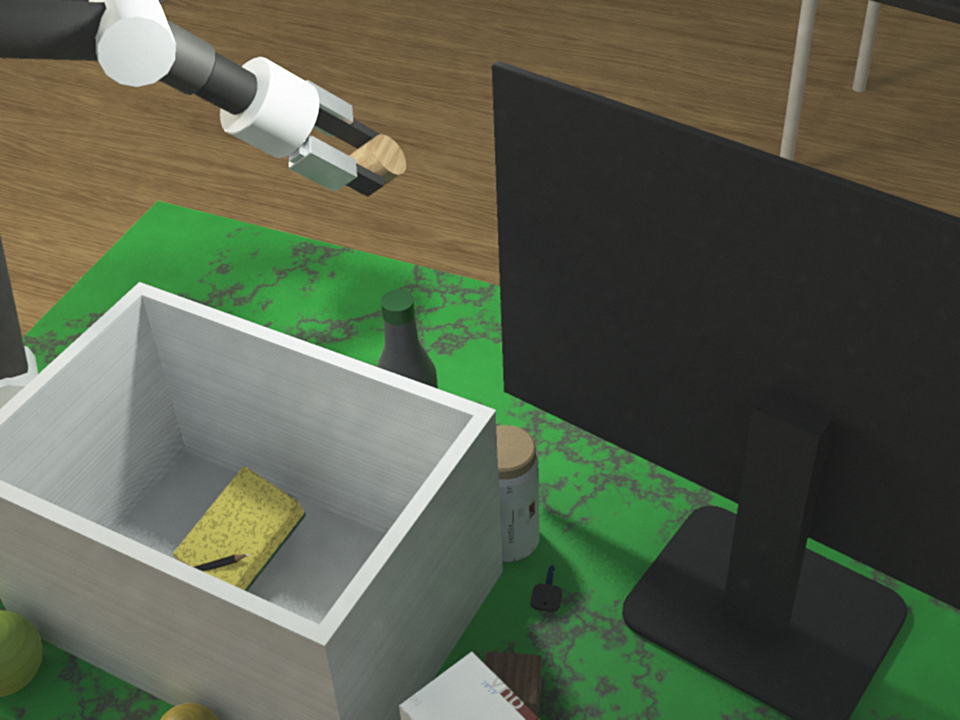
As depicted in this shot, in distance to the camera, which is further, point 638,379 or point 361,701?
point 638,379

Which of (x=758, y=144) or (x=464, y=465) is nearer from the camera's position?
(x=464, y=465)

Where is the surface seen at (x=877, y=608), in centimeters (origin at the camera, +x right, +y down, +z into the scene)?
(36.0, 22.5, 118.1)

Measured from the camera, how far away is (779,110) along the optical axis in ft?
9.426

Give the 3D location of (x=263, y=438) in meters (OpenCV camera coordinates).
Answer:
(-0.211, 0.077, 1.272)

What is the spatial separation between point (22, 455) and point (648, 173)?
0.595 m

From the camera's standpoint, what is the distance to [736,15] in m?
3.181

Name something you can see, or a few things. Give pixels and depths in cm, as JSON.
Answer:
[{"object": "monitor", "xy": [741, 376], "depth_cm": 102.1}]

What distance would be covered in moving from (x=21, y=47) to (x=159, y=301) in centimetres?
26.0

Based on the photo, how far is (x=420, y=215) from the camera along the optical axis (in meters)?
2.647

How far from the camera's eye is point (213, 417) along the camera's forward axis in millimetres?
1293

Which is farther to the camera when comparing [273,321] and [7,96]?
[7,96]

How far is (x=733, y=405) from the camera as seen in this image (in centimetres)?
104.7

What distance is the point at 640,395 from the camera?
1.109m

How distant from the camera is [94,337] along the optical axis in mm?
1174

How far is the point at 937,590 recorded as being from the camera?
103.1 cm

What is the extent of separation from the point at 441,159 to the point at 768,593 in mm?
1813

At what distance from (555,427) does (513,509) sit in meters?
0.202
